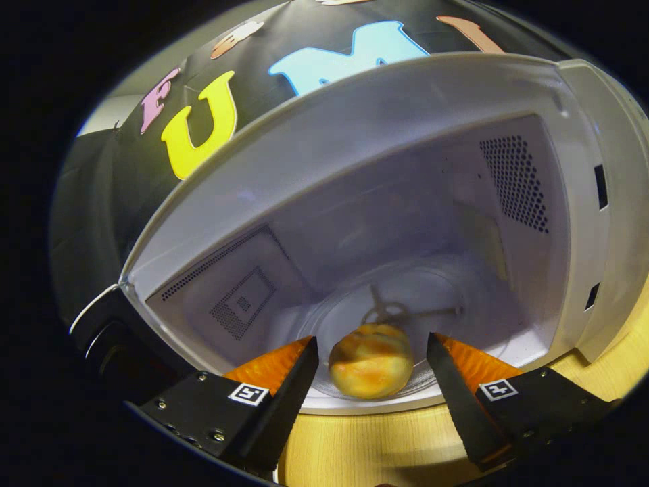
What depth would a depth sensor at the camera report for the spot at 420,391? Looks like 114 millimeters.
Tell me which of the spot at 311,271 and the round golden bun located at 370,360 is more distant from the lens. I'd go with the spot at 311,271.
does the spot at 247,348 sit closer to the lens than the spot at 209,379 does
Answer yes or no. No
Depth of the spot at 354,348 from the viewer? 127 millimeters from the camera.
